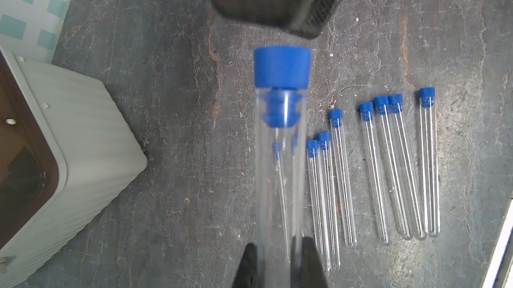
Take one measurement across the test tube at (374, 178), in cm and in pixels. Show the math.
True size ≈ 15.9 cm
Edge pixels: (366, 103), (382, 241)
Size in the image = √((382 − 366)² + (241 − 103)²) = 139 px
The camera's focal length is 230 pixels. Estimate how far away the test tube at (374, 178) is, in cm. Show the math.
Distance from the camera = focal length × true size ÷ size in the image = 230 × 15.9 ÷ 139 = 26.3 cm
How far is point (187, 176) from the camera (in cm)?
34.0
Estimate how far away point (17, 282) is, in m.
0.366
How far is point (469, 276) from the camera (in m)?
0.259
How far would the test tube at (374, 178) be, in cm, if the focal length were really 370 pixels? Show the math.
Distance from the camera = focal length × true size ÷ size in the image = 370 × 15.9 ÷ 139 = 42.3 cm
